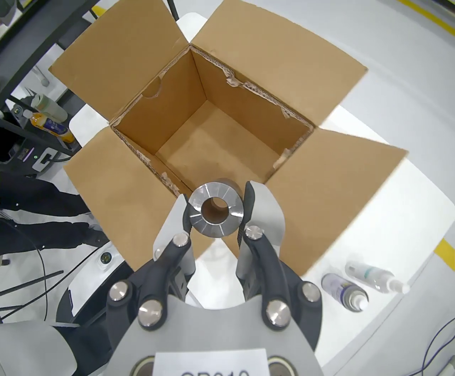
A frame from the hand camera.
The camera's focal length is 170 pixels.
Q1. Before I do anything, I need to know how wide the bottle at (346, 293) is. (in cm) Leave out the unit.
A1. 4.2

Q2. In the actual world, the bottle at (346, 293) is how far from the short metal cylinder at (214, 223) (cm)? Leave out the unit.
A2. 31.9

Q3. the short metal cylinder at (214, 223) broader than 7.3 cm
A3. no

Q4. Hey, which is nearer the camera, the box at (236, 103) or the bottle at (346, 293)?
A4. bottle

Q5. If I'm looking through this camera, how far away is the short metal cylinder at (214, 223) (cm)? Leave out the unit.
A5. 11.1

